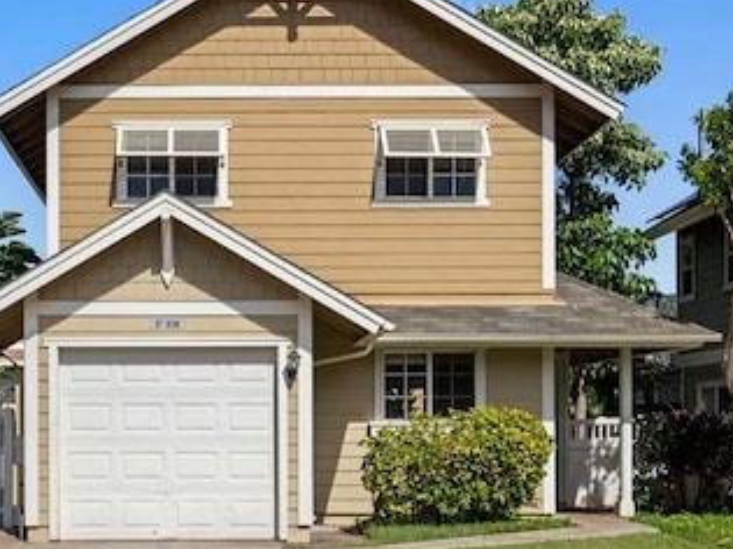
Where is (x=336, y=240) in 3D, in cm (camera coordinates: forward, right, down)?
(1819, -43, -48)

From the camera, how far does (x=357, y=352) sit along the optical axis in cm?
1649

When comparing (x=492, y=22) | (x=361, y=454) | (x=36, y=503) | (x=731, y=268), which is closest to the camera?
(x=36, y=503)

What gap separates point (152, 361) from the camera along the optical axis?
15151 millimetres

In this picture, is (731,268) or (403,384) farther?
(731,268)

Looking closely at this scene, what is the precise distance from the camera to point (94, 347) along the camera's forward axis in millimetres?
14983

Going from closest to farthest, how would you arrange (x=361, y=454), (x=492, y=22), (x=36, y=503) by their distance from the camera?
(x=36, y=503) < (x=361, y=454) < (x=492, y=22)

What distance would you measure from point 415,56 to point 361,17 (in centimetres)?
95

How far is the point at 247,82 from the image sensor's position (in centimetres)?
1820

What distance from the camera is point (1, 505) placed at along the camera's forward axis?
54.5ft

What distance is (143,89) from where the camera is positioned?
18006 mm

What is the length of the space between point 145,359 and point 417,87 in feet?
19.6

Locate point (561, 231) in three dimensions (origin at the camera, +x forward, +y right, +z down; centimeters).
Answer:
(2954, 438, -96)

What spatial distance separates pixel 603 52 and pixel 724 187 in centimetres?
1271

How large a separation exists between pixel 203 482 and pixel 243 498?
51 cm

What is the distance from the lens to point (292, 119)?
18.2m

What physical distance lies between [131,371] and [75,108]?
15.3ft

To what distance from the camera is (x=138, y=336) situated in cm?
1499

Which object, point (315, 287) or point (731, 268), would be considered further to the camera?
point (731, 268)

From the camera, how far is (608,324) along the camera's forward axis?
1744 cm

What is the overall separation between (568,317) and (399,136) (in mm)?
3446

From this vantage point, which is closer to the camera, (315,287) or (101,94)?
(315,287)

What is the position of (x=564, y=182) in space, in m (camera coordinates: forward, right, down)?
(31.17, 4.67, -2.17)
